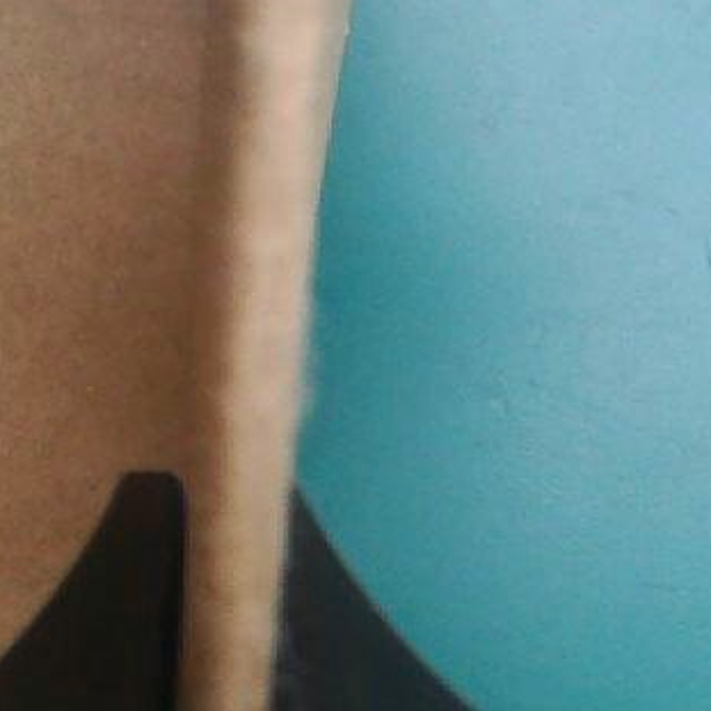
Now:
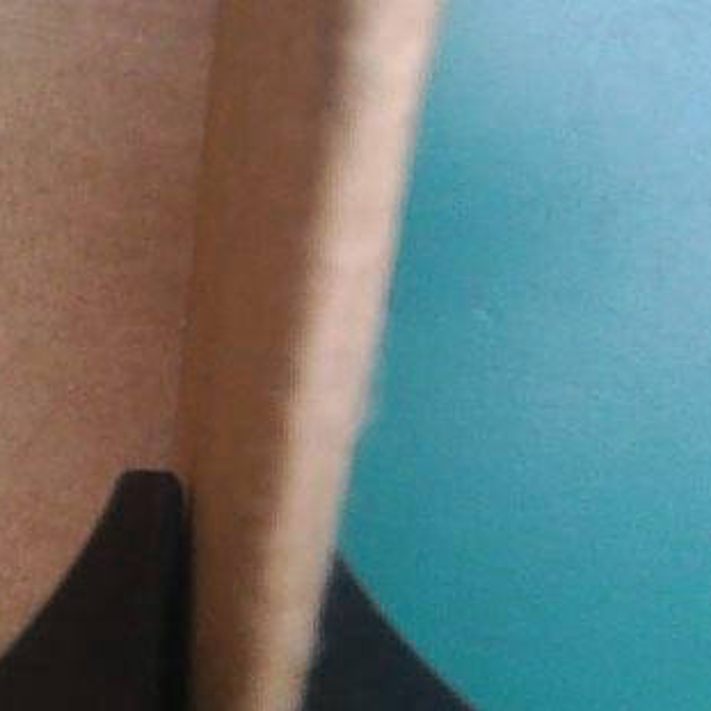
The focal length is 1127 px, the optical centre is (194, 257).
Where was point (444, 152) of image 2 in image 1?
[469, 281]
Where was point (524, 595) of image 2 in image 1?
[522, 626]
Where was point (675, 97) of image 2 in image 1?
[633, 252]
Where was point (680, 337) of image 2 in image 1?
[638, 427]
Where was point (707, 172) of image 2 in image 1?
[656, 306]
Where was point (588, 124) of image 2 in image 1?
[572, 267]
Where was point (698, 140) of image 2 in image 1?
[649, 283]
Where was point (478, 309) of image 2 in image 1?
[491, 397]
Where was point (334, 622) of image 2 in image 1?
on the gripper
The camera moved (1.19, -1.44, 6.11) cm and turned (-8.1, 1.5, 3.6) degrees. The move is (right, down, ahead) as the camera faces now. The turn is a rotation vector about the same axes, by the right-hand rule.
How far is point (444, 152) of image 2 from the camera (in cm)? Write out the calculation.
Same point in image 1: (469, 281)
Lens distortion: small
With the camera's turn undone = (469, 281) rotated by (8.1, -1.5, -3.6) degrees = (436, 105)
Shift in y = 105 - 152 = -47 px
Pixels from centre = 105 - 257 = -152 px
Depth = (focal length · move down - pixels from centre · move ahead) / shift = (1127 · (-1.44) - (-152) · 6.11) / (-47) = (-1622.88 - (-928.72)) / (-47) = -694.16 / (-47) = 14.8 cm
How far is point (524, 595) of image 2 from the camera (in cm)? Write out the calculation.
Same point in image 1: (522, 626)
Lens distortion: small
With the camera's turn undone = (522, 626) rotated by (8.1, -1.5, -3.6) degrees = (496, 435)
Shift in y = 435 - 595 = -160 px
Pixels from centre = 435 - 257 = 178 px
Depth = (focal length · move down - pixels from centre · move ahead) / shift = (1127 · (-1.44) - 178 · 6.11) / (-160) = (-1622.88 - 1087.58) / (-160) = -2710.46 / (-160) = 16.9 cm
